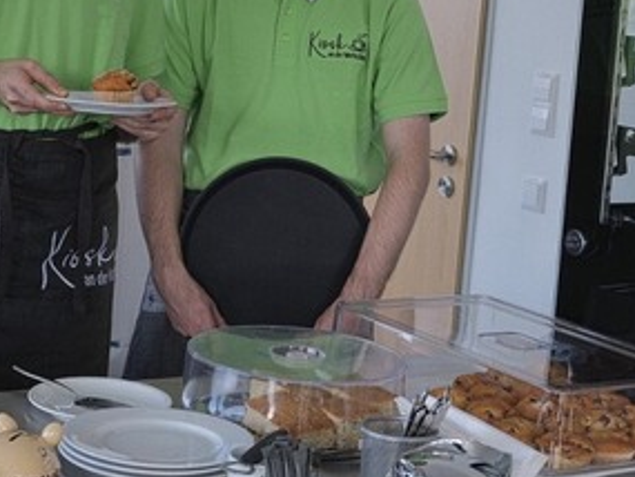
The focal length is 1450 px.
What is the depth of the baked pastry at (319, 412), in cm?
176.6
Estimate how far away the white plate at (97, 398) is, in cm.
190.9
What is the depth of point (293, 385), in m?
1.788
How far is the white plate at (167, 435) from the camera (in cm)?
173.5
